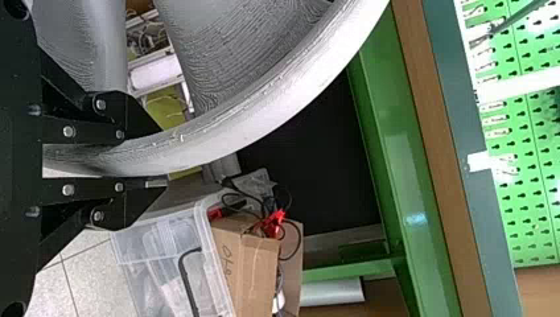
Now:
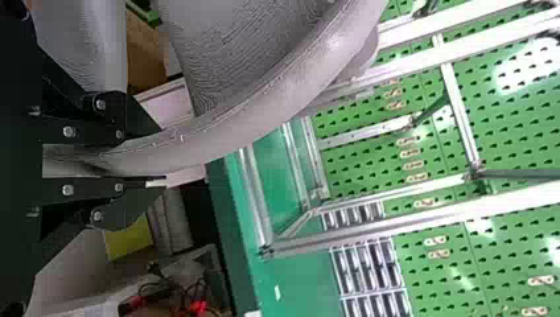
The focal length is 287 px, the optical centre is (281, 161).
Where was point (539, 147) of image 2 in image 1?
out of view
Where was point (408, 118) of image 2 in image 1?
[486, 27]
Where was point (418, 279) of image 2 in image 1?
hidden
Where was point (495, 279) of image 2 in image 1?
out of view
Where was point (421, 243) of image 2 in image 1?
hidden
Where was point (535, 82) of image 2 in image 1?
out of view
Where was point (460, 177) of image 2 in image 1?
out of view
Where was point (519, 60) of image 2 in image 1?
out of view
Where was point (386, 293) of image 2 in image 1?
hidden
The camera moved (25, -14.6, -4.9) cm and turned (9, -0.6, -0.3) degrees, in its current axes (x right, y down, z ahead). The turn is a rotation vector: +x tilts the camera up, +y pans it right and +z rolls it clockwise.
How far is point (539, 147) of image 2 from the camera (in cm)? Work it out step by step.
In image 1: out of view, so can't triangulate
Estimated depth ≈ 102.3 cm
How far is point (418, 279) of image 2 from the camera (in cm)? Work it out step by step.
In image 1: hidden, so can't triangulate
Estimated depth ≈ 109.7 cm
